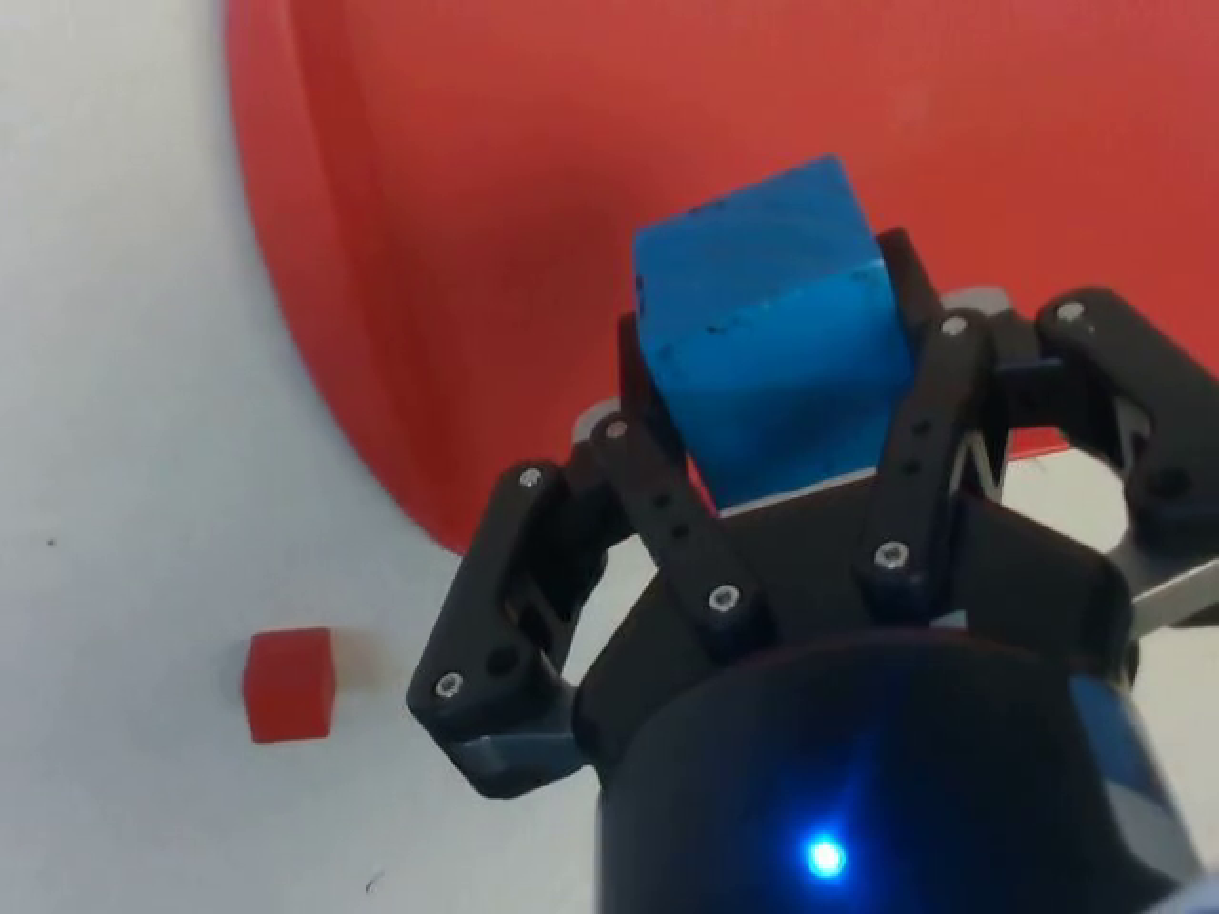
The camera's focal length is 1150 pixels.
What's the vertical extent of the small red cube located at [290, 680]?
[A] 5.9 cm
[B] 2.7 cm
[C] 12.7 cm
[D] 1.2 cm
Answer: [B] 2.7 cm
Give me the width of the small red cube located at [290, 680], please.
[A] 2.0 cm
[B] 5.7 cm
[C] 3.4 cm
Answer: [C] 3.4 cm
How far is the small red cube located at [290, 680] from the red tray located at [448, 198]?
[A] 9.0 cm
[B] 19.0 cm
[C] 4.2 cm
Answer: [B] 19.0 cm
